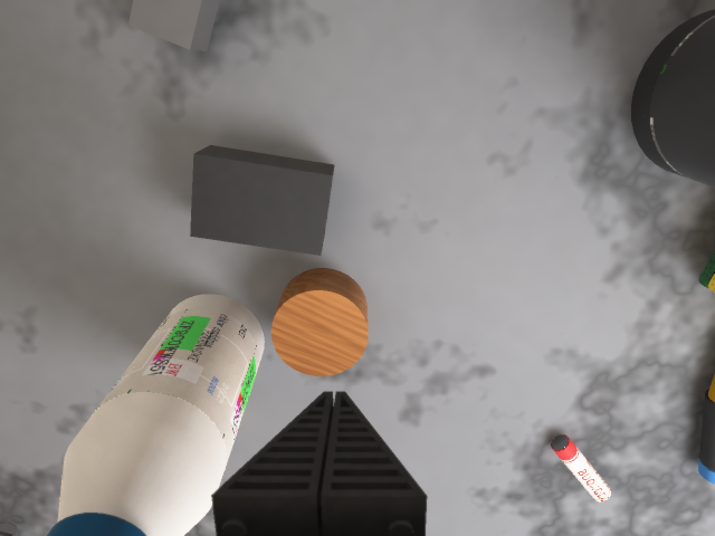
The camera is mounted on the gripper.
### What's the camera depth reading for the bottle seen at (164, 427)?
approximately 15.8 cm

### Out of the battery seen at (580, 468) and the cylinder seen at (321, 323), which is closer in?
the cylinder

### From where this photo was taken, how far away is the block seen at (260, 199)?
approximately 20.2 cm

